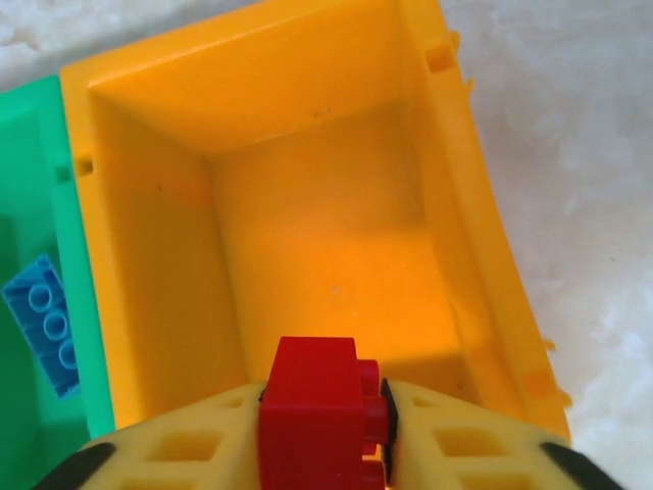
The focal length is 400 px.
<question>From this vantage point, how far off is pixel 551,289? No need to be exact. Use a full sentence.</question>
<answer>From the viewpoint of this photo, pixel 551,289 is 0.17 meters away.</answer>
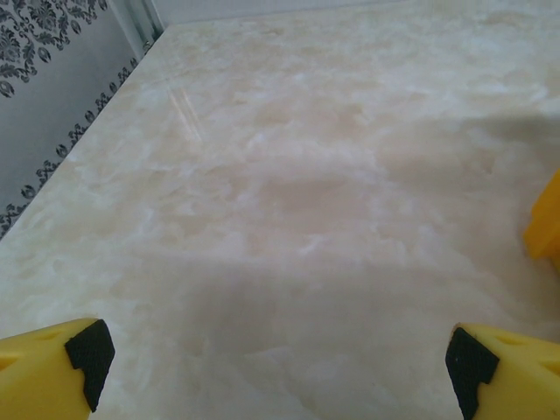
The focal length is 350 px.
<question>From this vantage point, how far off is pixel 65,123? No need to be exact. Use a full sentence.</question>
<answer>From the viewpoint of this photo, pixel 65,123 is 0.38 meters away.</answer>
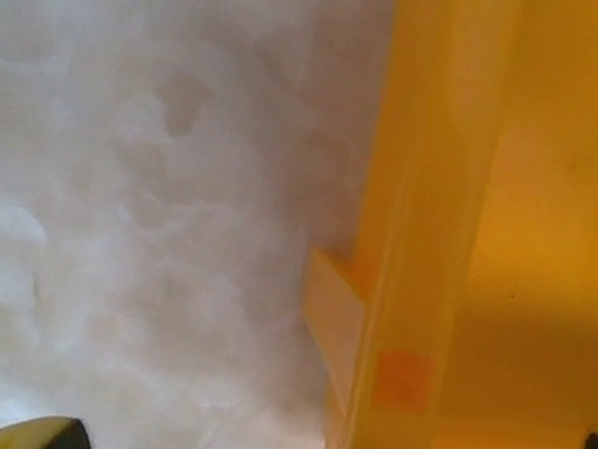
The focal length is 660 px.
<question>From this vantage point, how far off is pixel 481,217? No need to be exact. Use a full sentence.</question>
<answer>From the viewpoint of this photo, pixel 481,217 is 0.16 meters away.</answer>
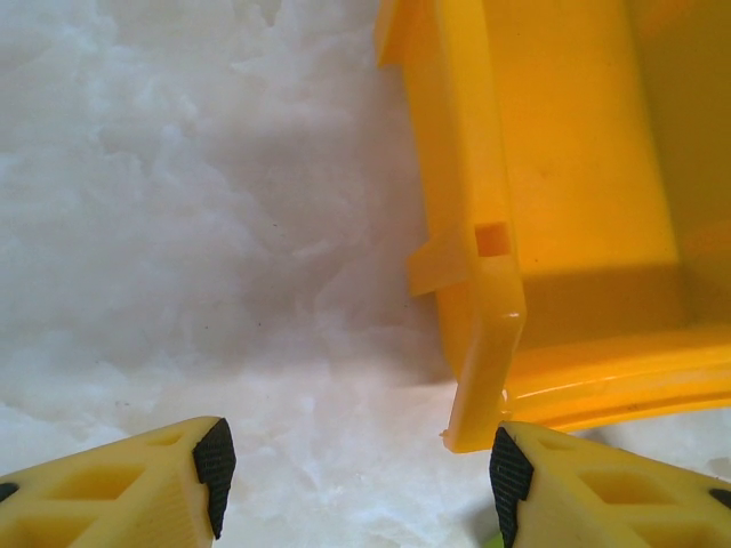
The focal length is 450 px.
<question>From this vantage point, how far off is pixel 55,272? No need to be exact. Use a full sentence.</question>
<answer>From the viewpoint of this photo, pixel 55,272 is 0.16 meters away.</answer>
